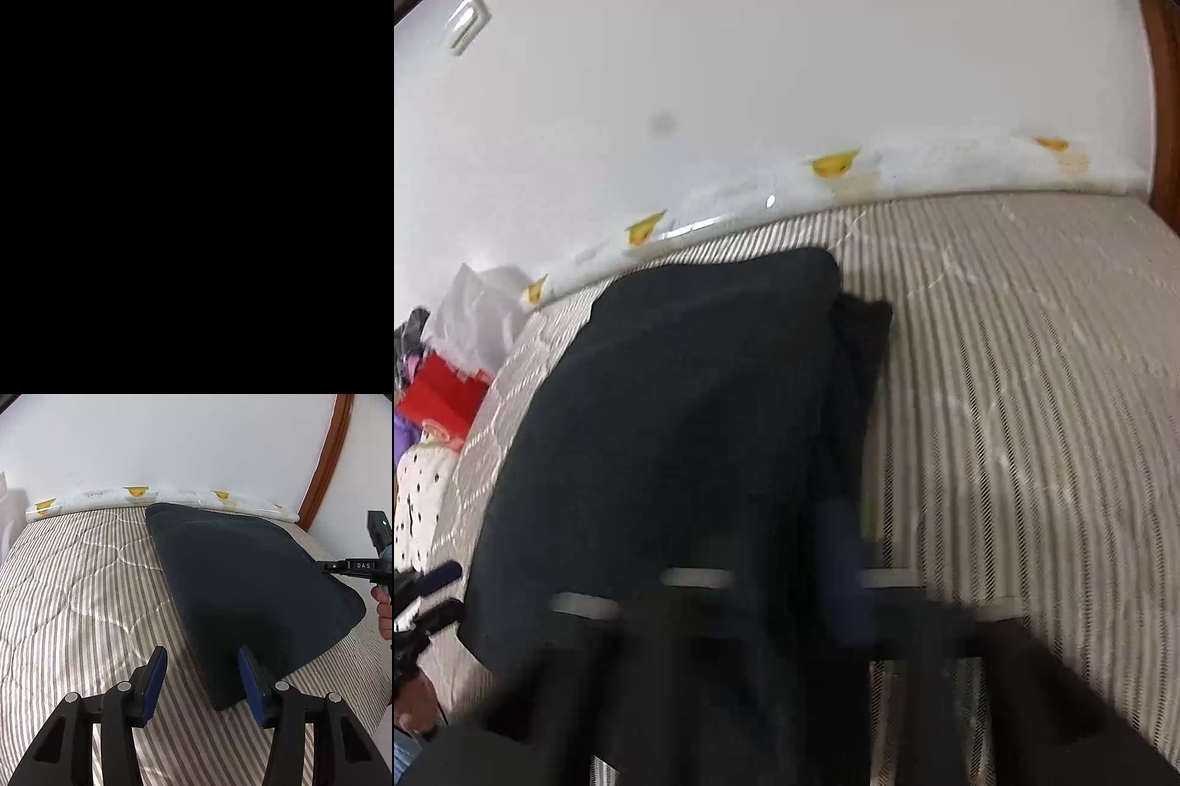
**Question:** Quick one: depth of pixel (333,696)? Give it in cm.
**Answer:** roughly 5.6cm

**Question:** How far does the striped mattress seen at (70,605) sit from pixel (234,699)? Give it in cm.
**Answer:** roughly 21.2cm

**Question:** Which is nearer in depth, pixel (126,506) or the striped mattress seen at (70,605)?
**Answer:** the striped mattress seen at (70,605)

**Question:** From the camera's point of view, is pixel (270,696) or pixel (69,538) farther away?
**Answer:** pixel (69,538)

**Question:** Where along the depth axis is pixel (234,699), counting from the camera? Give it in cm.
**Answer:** roughly 12.8cm

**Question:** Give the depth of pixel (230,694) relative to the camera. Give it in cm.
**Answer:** roughly 13.1cm

